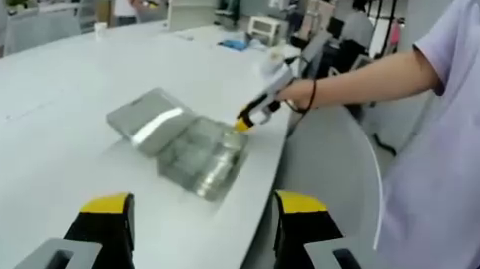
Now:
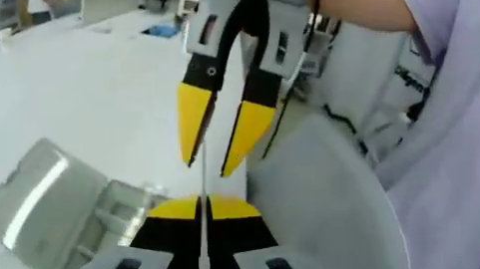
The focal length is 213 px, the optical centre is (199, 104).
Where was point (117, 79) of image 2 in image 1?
[201, 72]
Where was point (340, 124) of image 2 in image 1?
[386, 152]
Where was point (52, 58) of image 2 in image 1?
[146, 51]
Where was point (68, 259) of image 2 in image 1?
[167, 147]
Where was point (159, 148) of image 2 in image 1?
[229, 114]
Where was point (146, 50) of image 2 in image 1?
[222, 56]
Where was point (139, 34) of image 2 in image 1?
[215, 44]
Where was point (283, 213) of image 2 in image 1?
[305, 158]
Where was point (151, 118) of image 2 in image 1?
[225, 97]
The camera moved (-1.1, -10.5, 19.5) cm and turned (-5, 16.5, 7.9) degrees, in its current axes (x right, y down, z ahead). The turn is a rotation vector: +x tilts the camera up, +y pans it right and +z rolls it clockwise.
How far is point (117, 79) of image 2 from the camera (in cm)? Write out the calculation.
In image 1: (201, 72)
Lens distortion: too large to triangulate
Depth ≈ 56.4 cm
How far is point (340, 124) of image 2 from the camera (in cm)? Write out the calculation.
In image 1: (386, 152)
Lens distortion: too large to triangulate
Depth ≈ 209.1 cm
